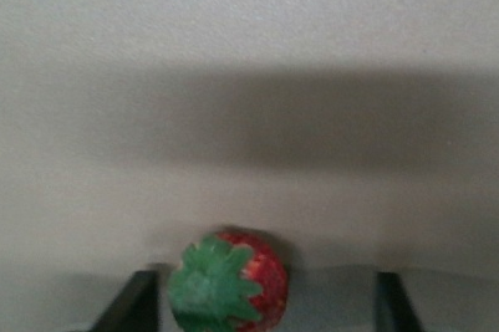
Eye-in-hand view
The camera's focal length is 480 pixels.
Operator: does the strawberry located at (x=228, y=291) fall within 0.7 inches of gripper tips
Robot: No.
